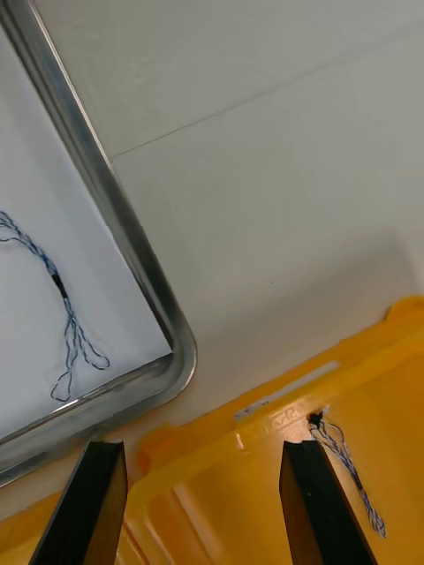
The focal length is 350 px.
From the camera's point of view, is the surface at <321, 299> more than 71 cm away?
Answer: No
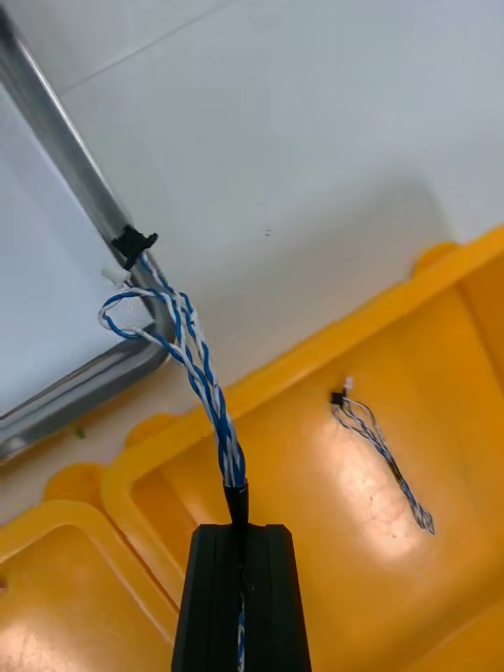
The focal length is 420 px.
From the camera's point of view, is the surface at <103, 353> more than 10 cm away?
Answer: Yes
